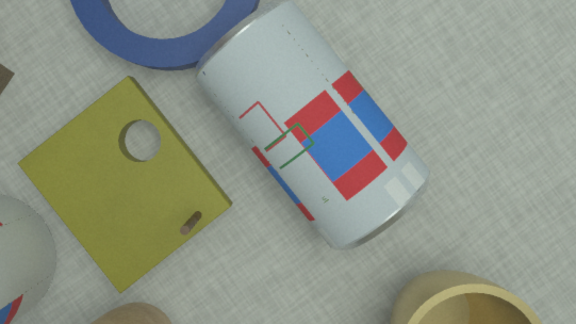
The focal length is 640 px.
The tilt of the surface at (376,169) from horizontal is 16°.
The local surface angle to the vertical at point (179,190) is 90°.
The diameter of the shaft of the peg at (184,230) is 5 mm.
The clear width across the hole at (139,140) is 24 mm.
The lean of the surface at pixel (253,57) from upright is 85°.
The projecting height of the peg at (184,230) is 50 mm.
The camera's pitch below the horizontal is 86°.
